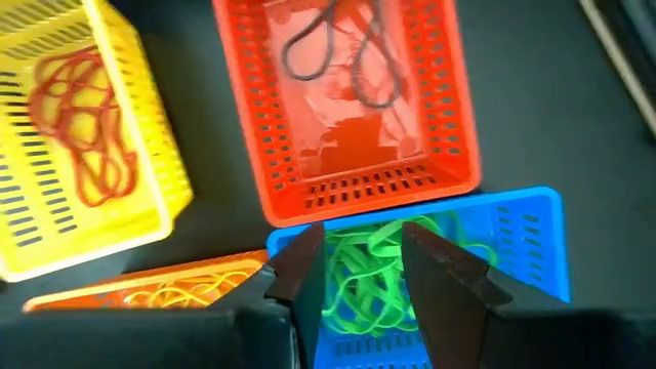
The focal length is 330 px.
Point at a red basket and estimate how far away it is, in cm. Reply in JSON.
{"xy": [350, 159], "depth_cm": 22.6}
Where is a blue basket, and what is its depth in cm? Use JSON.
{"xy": [510, 219], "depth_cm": 20.4}
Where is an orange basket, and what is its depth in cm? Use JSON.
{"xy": [195, 286], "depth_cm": 23.9}
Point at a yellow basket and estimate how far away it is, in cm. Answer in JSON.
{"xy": [57, 234], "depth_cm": 22.9}
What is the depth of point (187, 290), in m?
0.239
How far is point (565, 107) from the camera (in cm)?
21.5
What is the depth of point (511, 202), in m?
0.199
